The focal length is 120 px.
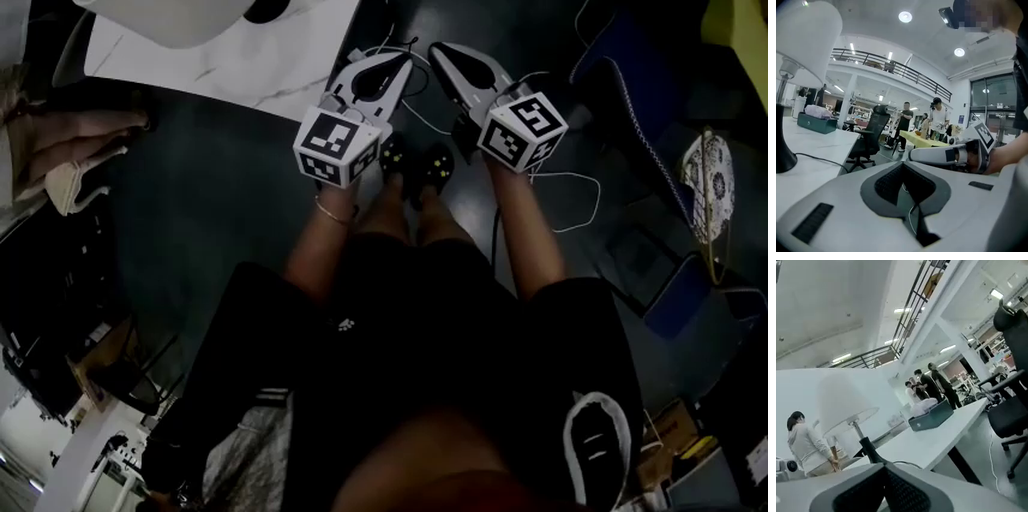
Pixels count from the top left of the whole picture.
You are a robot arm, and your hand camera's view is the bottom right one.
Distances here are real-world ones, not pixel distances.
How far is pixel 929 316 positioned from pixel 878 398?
2.47 m

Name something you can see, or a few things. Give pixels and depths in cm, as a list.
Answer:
- lamp (844, 402): 29.4 cm

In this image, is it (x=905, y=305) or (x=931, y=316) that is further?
(x=905, y=305)

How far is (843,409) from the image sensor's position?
280 millimetres

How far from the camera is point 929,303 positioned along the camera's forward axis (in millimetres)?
2706

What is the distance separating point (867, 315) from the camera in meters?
5.11

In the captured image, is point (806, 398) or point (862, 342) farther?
point (862, 342)

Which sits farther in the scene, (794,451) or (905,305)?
(905,305)

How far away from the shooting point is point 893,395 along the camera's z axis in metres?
2.49

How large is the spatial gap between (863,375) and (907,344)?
218.7 centimetres

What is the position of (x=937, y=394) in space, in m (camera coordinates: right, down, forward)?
(1.082, 0.234, 3.536)

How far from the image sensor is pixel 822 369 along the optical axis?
2.23 m

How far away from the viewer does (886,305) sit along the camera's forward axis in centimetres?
496.5

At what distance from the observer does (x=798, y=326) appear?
3.56 meters

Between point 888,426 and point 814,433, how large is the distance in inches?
49.53

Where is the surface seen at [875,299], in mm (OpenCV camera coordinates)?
(-969, -3518, 4282)

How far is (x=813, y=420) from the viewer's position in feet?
5.40

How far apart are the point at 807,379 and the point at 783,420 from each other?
0.93 meters
